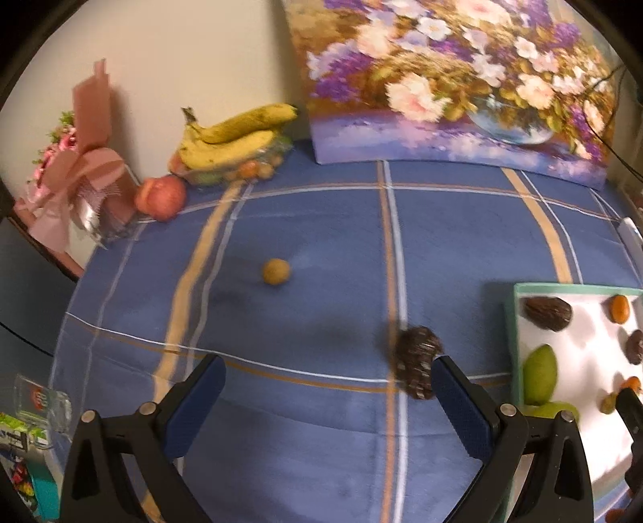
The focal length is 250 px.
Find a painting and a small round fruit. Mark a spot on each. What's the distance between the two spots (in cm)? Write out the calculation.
Painting: at (492, 106), depth ≈ 21.8 cm
Small round fruit: at (275, 271), depth ≈ 23.1 cm
Difference across the image ≈ 36.9 cm
Depth difference = 23.1 - 21.8 = 1.3 cm
Straight-line distance = √(difference across the image² + depth difference²) = √(36.9² + 1.3²) = 36.9 cm
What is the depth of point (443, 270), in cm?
21.5
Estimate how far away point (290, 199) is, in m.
0.305
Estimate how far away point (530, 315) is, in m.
0.166
